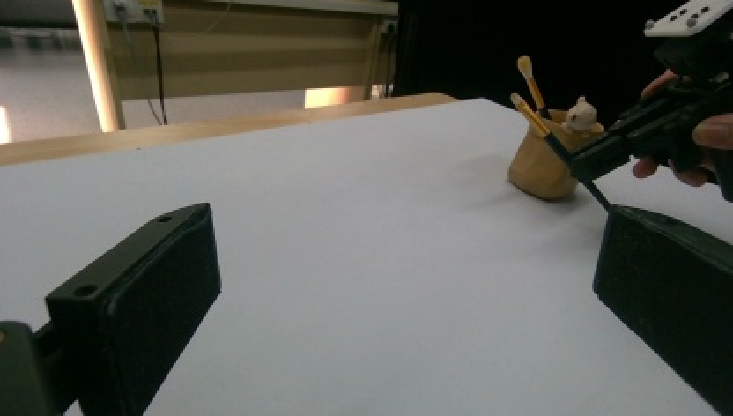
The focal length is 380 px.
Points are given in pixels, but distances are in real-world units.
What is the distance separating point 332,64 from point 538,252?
172.3 cm

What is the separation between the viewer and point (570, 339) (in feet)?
0.797

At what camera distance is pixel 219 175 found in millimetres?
349

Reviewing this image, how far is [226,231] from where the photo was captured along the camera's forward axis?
28.3 centimetres

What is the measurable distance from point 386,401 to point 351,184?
222 mm

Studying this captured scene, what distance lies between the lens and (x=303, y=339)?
213 millimetres

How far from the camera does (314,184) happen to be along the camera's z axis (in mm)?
364

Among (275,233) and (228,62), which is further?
(228,62)

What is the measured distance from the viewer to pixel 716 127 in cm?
26.0

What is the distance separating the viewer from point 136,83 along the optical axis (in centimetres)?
136.0

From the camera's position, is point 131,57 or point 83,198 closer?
point 83,198

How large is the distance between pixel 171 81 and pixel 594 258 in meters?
1.528

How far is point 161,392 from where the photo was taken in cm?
17.5

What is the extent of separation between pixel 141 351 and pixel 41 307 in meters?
0.197

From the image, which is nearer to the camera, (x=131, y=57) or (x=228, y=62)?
(x=131, y=57)

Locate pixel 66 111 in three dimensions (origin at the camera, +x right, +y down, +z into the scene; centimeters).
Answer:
(-154.3, -49.3, 195.0)

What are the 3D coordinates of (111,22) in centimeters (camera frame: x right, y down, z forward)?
(-82.5, -60.3, 123.2)

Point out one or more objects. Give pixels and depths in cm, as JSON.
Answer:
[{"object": "tan holder", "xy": [541, 164], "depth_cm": 39.2}]
